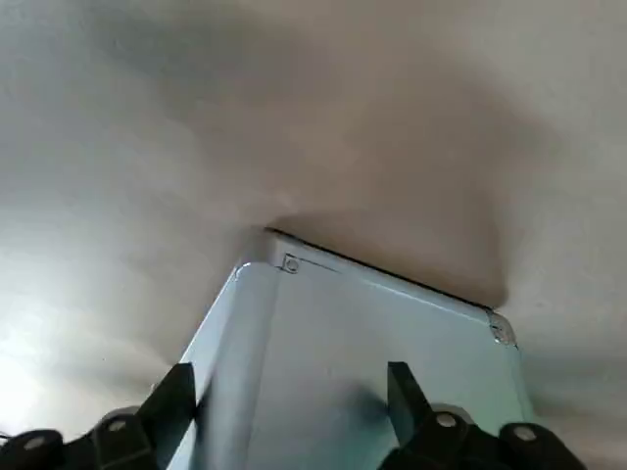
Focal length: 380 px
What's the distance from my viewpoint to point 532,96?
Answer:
0.12 meters
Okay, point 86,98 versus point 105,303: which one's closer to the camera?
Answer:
Point 86,98
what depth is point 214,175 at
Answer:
0.16 meters
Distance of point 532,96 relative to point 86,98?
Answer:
0.15 meters
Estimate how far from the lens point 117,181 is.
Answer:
0.16 meters
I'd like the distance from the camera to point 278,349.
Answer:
0.14 meters
